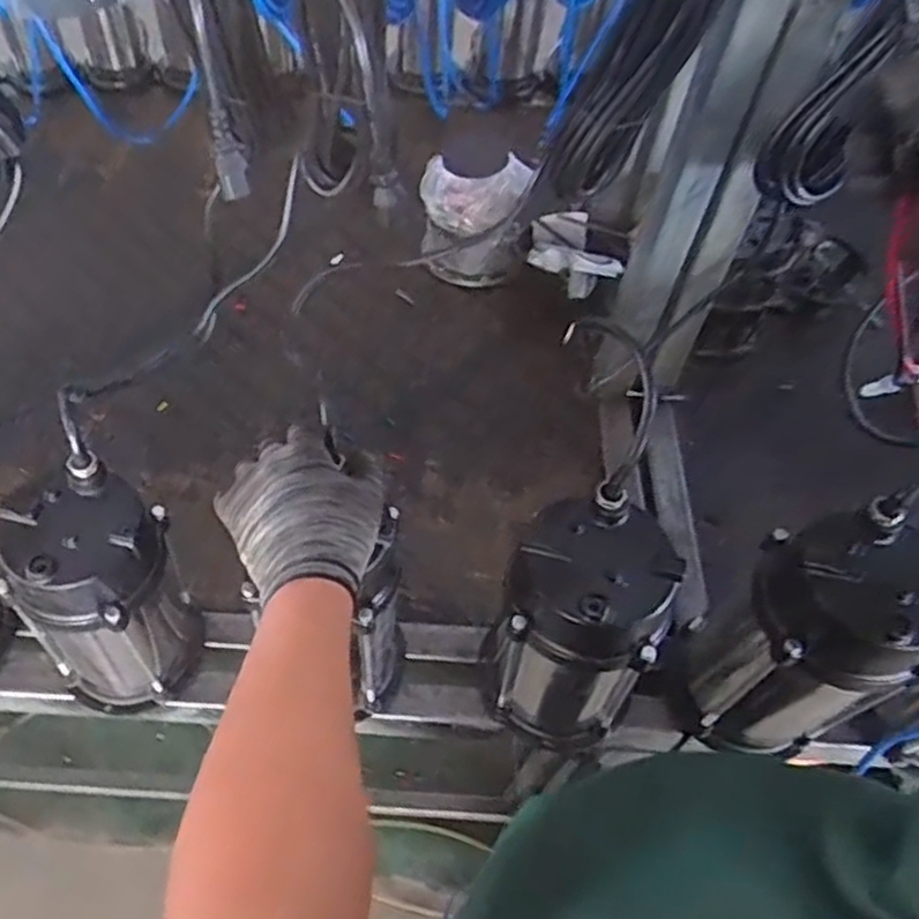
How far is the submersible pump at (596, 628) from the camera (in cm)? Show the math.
Opposite edges: (618, 476), (513, 727)
Real span: about 23.1 cm
Apparent span = sqrt((618 - 513)^2 + (727 - 476)^2) = 272 px
Focal length: about 820 px
Depth = focal length * real span / apparent span = 820 * 23.1 / 272 = 69.6 cm
